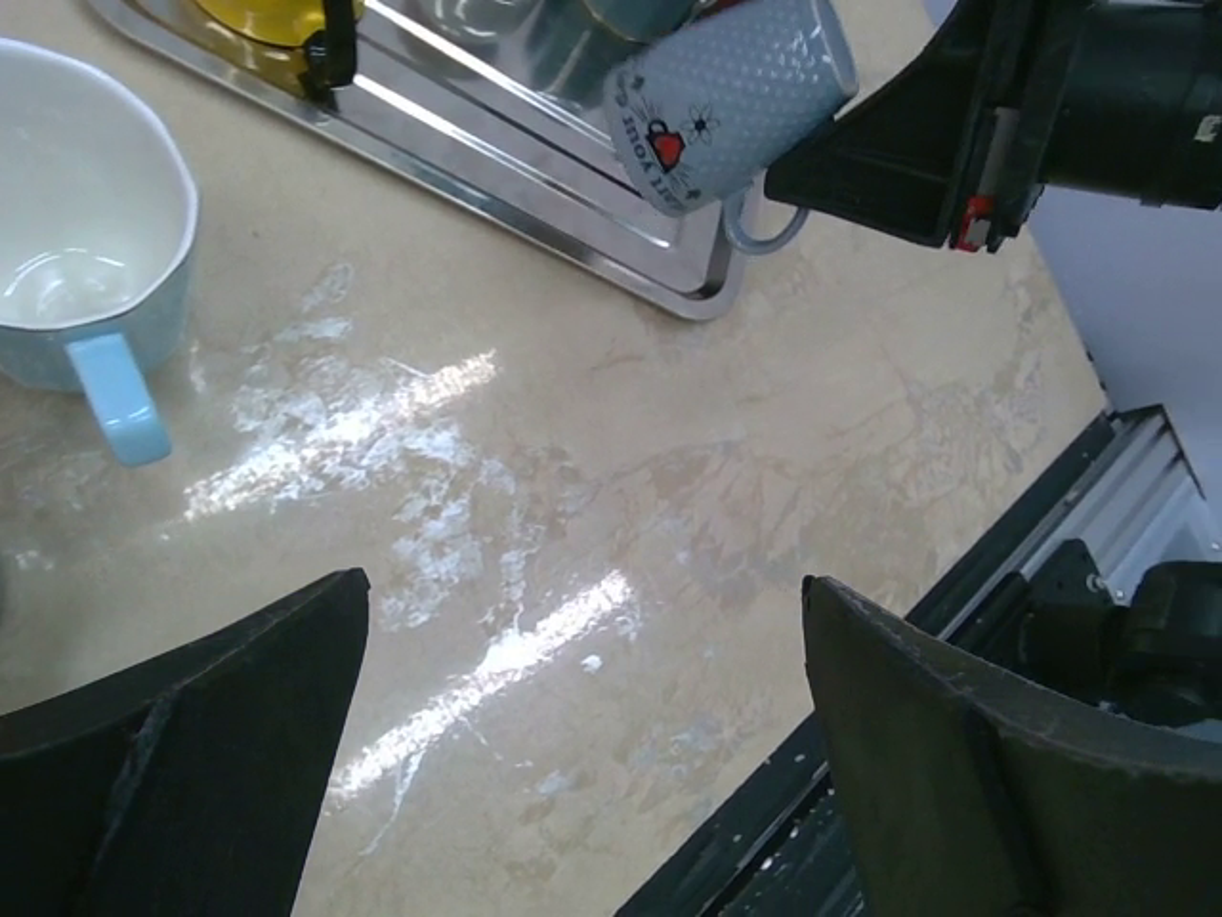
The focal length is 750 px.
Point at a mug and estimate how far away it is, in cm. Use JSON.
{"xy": [736, 98], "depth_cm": 28.8}
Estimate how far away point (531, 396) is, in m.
0.381
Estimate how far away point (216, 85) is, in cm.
33.0
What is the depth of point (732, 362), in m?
0.446
